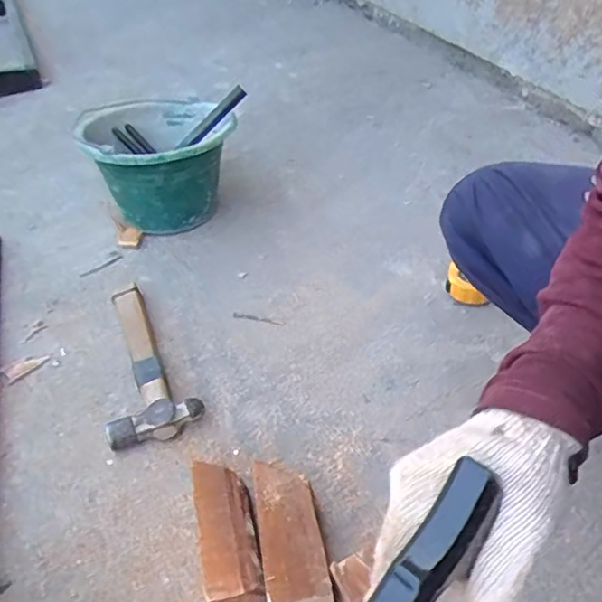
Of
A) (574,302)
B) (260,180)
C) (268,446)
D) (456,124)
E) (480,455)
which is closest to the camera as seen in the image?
(480,455)

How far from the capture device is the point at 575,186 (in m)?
0.492

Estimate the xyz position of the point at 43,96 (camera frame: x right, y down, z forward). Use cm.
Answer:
(-65.3, -52.0, 149.7)

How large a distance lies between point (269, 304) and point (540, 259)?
445mm

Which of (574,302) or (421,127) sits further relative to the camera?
(421,127)

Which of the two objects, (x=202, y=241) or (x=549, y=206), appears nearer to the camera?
(x=549, y=206)

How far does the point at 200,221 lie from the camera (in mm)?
1014

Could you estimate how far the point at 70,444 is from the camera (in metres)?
0.690

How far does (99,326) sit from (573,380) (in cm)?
68.3

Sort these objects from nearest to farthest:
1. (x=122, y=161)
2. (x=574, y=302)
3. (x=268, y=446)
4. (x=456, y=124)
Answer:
(x=574, y=302) < (x=268, y=446) < (x=122, y=161) < (x=456, y=124)

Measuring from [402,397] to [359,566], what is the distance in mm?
243

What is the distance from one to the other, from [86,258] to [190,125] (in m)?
0.315

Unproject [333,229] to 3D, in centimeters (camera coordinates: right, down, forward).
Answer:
(5.5, -12.3, 100.5)

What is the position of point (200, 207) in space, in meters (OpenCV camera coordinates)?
(-0.170, -0.158, 0.995)

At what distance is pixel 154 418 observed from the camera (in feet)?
2.201

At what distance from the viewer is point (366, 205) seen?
105.4 cm

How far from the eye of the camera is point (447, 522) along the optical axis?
289mm

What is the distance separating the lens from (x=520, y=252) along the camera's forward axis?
500mm

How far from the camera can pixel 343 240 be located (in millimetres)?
970

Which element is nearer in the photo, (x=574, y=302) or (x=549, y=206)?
(x=574, y=302)

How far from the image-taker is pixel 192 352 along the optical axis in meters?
0.795

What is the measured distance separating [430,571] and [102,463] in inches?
18.77

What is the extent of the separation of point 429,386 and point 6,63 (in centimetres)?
150.3
